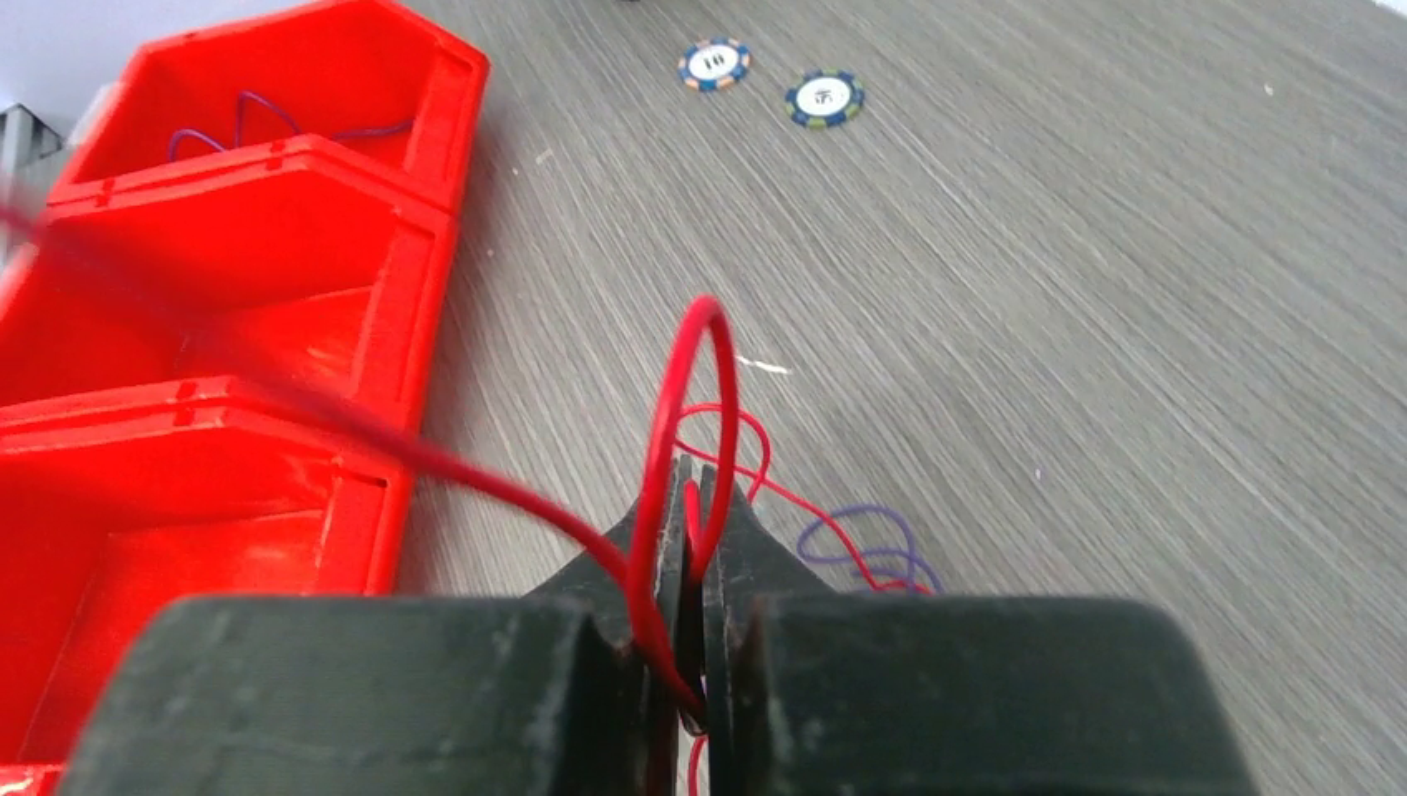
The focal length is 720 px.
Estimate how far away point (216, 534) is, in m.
0.32
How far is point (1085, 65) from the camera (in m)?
0.34
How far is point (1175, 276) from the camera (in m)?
0.28
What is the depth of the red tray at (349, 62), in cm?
36.2
